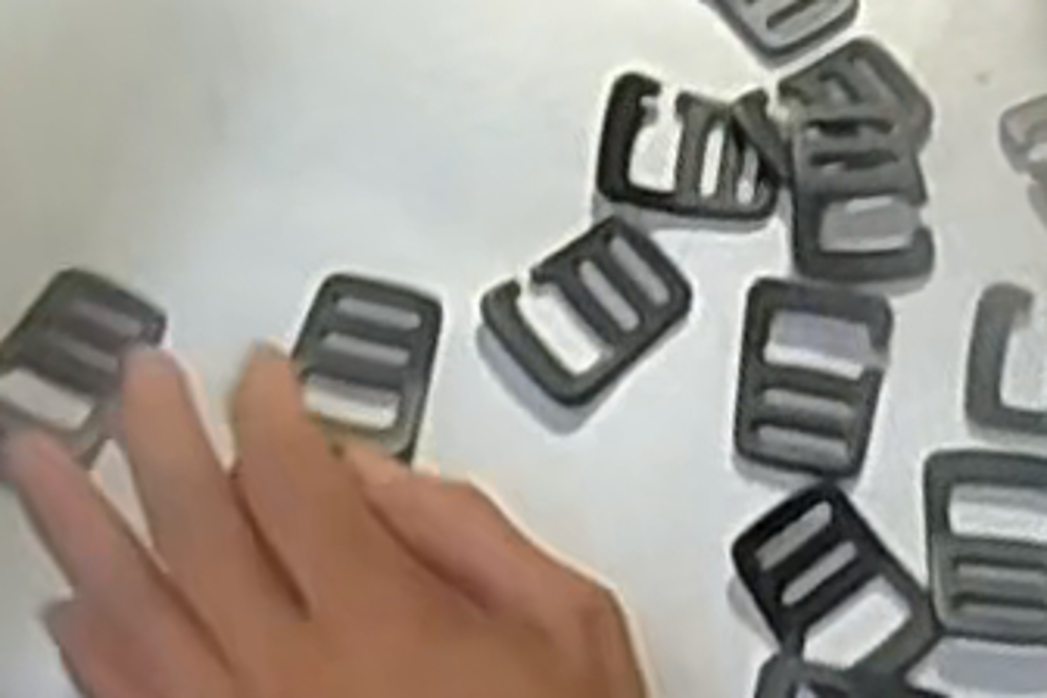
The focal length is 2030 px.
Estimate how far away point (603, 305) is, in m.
0.46
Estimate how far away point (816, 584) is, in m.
0.43
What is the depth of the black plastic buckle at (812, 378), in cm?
45.9
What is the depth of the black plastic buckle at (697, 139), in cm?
48.5
